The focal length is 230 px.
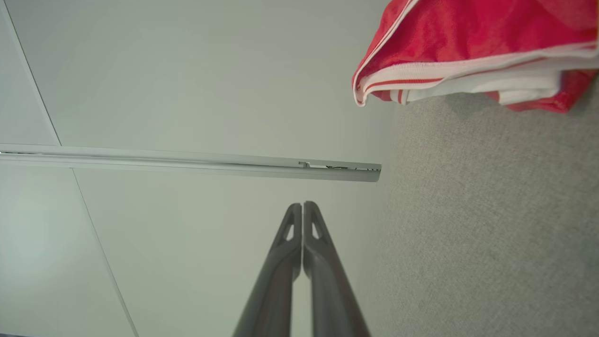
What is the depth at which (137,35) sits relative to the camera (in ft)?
2.002

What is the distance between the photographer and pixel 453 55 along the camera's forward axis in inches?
5.85

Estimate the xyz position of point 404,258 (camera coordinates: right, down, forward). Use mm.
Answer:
(125, 108, 271)

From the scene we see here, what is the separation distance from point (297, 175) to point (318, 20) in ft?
1.392

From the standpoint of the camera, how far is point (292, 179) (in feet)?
2.532

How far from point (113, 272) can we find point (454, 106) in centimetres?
128.4

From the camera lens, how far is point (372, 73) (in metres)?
0.192

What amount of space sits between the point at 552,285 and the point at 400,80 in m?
0.152

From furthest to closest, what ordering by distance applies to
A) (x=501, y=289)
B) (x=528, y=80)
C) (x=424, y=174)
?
(x=424, y=174) > (x=501, y=289) > (x=528, y=80)

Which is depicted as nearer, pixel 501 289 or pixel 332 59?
pixel 501 289

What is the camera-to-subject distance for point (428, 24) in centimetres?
15.4

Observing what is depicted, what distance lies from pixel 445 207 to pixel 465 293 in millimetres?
72

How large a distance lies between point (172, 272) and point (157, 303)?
23.0 cm

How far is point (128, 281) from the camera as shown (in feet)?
3.136

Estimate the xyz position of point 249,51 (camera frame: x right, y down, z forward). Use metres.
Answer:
(-0.131, -0.302, 0.625)

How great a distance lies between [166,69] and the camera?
0.643 m

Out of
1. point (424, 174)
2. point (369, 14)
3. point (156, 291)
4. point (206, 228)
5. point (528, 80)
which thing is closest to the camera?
point (528, 80)

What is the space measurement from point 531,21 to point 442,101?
0.422 ft

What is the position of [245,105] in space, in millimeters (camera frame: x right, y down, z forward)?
(-156, -179, 678)

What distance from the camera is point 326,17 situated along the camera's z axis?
595mm

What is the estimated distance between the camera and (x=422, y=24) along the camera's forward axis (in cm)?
15.6

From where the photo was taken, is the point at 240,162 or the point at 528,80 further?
the point at 240,162
